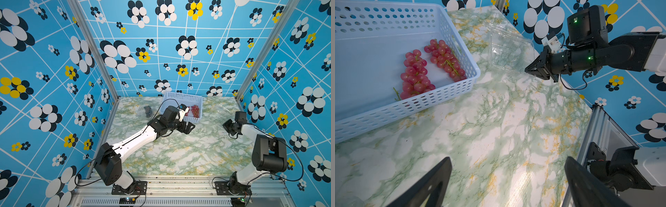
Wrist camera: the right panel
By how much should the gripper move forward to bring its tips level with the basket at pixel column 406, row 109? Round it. That'd be 14 centimeters.
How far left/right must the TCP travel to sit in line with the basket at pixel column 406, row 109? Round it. My estimate is 21 centimeters to the left.
